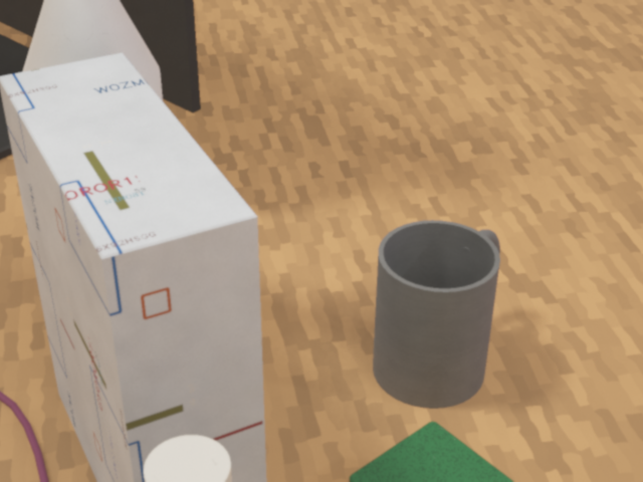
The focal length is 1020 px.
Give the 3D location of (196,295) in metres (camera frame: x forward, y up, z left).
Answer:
(0.415, -0.022, 0.051)

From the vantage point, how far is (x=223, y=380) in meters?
0.447

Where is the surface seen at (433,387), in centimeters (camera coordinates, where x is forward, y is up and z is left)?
(61.2, -8.7, -6.7)

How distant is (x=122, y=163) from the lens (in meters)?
0.439

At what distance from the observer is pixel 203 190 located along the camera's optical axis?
422mm

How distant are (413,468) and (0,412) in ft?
0.840

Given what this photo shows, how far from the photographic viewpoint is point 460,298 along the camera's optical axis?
57.4cm

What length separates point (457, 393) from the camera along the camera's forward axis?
0.619 m

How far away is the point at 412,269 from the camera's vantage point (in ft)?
2.112

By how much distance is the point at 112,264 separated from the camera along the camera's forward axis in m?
0.387

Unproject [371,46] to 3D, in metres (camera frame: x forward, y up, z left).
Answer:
(1.045, 0.199, -0.051)

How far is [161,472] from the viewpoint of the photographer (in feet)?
1.164

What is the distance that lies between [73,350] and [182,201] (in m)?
0.143

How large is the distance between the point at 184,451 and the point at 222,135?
558 millimetres

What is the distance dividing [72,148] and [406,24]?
69.9cm

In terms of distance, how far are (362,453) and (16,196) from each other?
0.378 m

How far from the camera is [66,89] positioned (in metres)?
0.494

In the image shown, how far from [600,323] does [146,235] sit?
1.290 ft
